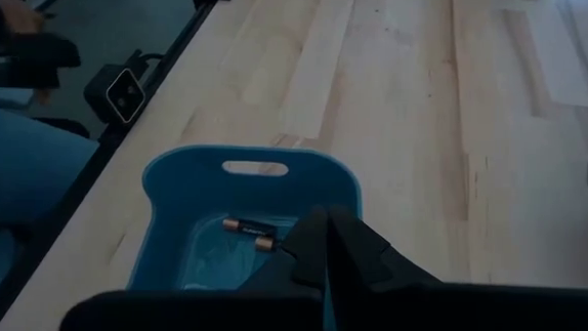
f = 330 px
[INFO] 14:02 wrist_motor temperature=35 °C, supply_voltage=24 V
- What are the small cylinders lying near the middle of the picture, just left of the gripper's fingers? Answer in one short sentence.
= They are batteries with dark bodies and copper-coloured ends.
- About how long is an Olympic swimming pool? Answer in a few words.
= 50 metres long
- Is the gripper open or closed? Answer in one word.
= Closed
- What's the range from the camera to the bin at (x=251, y=194) (m)? Number only.
= 0.262
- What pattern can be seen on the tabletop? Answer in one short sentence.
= The tabletop has a wood grain pattern made of light and darker planks.
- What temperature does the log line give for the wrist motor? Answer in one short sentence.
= The wrist motor temperature is 35 °C.
